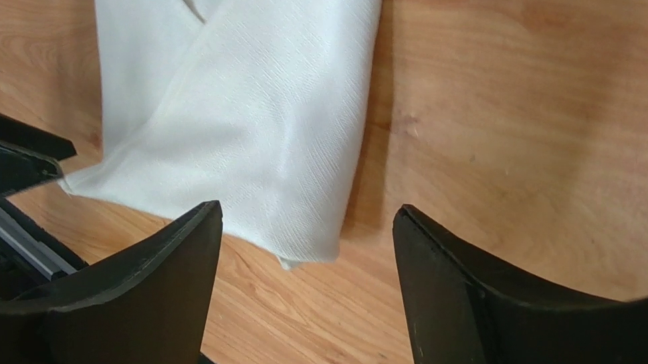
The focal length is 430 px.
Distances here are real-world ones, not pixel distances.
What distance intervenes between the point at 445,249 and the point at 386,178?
0.12 metres

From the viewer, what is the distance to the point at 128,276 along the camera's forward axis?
0.08 m

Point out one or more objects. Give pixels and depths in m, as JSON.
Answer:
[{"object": "napkin", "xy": [256, 95], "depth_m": 0.253}]

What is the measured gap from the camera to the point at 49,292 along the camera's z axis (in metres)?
0.07

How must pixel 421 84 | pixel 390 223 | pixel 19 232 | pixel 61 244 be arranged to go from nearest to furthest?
pixel 421 84
pixel 390 223
pixel 61 244
pixel 19 232

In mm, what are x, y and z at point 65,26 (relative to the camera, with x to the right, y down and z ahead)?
(-215, -130, 343)

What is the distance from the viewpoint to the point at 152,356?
0.284 feet

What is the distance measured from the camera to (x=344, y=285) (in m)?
0.24

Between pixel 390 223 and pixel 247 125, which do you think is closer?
pixel 390 223

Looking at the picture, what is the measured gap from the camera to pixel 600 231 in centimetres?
17.7

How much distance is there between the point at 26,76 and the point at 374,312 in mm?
382

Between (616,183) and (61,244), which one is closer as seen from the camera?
(616,183)

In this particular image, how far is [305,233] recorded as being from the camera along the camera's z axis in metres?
0.23

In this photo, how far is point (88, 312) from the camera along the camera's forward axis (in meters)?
0.06

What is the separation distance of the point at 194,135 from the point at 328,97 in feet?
0.33

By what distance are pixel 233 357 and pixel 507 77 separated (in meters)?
0.25

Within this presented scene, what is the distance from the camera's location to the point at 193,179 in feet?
0.91

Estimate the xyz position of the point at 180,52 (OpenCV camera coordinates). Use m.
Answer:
(-0.095, -0.086, 0.278)
